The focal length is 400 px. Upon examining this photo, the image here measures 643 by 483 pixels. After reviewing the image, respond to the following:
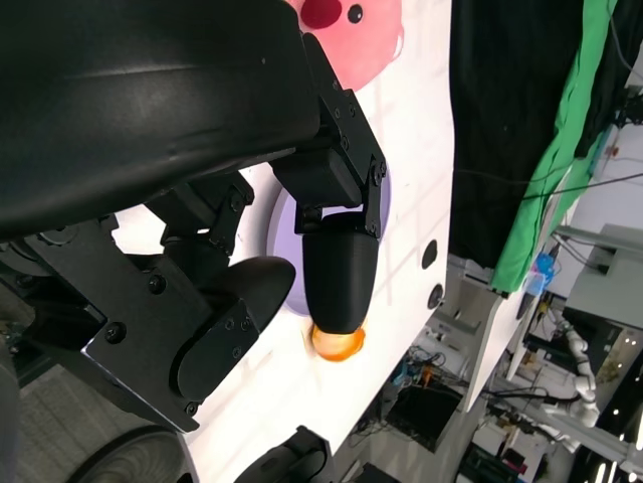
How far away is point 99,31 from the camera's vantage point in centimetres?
5.1

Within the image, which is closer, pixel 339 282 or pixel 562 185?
pixel 339 282

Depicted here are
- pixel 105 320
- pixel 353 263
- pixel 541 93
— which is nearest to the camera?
pixel 105 320

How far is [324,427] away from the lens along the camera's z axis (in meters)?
0.620

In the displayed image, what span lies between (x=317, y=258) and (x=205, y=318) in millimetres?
59

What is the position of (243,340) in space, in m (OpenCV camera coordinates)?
(-0.021, 0.025, 0.102)

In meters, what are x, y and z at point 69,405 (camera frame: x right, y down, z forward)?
(-0.653, 0.415, 1.001)

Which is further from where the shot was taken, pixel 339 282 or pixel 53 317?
pixel 339 282

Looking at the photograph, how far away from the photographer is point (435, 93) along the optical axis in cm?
54.8

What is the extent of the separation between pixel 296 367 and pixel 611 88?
1006 millimetres

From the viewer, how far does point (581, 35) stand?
2.227 ft

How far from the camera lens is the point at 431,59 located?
510 millimetres

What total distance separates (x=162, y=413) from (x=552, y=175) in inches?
38.12

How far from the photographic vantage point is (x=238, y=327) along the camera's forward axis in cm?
10.0

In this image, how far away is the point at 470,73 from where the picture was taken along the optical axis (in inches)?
30.90

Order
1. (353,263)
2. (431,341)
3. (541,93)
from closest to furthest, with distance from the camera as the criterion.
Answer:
(353,263), (541,93), (431,341)

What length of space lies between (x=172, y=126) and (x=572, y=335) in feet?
7.002

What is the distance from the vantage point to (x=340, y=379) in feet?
2.001

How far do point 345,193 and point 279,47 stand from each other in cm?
5.6

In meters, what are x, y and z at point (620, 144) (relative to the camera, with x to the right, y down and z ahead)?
(1.022, -0.339, 1.373)

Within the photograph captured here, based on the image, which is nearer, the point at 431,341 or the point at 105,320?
the point at 105,320

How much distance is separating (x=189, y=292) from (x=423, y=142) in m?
0.529

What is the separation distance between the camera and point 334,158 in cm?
12.4
